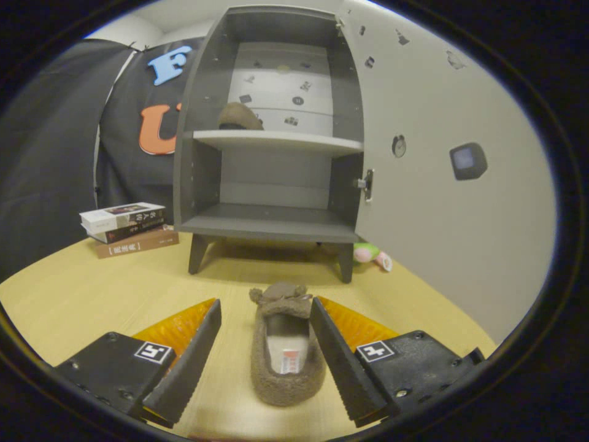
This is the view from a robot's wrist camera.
[request] How far is it from the point at (411, 186) over to the books at pixel (129, 230), in cm? Use a full sentence.
[reply] Taking depth into account, the point at (411, 186) and the books at pixel (129, 230) are 63.8 cm apart.
[request] Please compare the books at pixel (129, 230) and the point at (385, 97) and say which is nearer to the camera. Use a full sentence.
[reply] Between the books at pixel (129, 230) and the point at (385, 97), the one closer to the camera is the point at (385, 97).
[request] Is the point at (366, 329) nearer to the point the photo was taken from than the point at (411, 186)?
[reply] yes
[request] Farther one, the point at (131, 248) or the point at (334, 108)? Use a full sentence.
[reply] In this photo, of the point at (131, 248) and the point at (334, 108), the more distant one is the point at (334, 108).
[request] Could you check which is nearer to the camera, the point at (221, 366) or the point at (302, 271)? Use a full sentence.
[reply] Comparing the point at (221, 366) and the point at (302, 271), the smaller distance from the camera belongs to the point at (221, 366).
[request] What is the distance between the point at (131, 248) and the point at (334, 108), measured point to point, in cm? Use a full sentence.
[reply] The point at (131, 248) and the point at (334, 108) sit about 79.1 cm from each other.
